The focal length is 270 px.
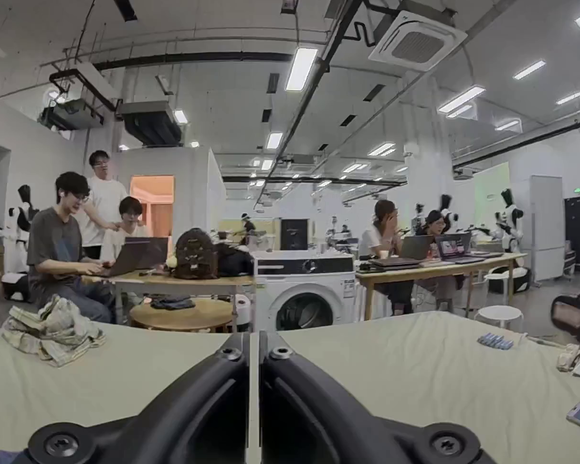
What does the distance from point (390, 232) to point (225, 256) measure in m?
1.586

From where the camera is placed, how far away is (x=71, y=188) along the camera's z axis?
4.236 ft

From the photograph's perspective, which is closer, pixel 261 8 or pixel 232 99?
pixel 261 8

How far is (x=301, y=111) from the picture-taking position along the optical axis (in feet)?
18.477

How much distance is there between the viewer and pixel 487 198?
433.1cm

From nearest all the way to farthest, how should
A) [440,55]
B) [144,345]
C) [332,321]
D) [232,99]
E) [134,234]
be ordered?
1. [144,345]
2. [332,321]
3. [134,234]
4. [440,55]
5. [232,99]

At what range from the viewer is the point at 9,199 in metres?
2.800

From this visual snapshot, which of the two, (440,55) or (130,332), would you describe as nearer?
(130,332)

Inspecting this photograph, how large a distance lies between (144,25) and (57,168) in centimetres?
356.5

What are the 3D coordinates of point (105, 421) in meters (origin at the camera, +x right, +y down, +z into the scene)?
(-0.356, 0.402, 0.381)

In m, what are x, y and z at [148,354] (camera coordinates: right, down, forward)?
(-0.448, 0.416, 0.757)

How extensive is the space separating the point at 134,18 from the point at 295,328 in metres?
6.137

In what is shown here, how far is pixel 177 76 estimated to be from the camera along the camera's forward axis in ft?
19.017

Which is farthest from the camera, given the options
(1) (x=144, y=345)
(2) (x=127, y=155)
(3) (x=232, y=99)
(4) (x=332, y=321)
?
(3) (x=232, y=99)

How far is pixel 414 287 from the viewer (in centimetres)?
249.4

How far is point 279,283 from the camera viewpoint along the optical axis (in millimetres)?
1486

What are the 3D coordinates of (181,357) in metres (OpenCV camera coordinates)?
(-0.342, 0.421, 0.786)

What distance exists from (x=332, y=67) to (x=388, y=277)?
6.552 metres

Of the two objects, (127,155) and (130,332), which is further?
(127,155)

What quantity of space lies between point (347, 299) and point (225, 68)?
21.121ft

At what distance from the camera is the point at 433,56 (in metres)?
2.886

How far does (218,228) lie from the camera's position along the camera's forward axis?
284.90 inches

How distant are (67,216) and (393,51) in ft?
13.015
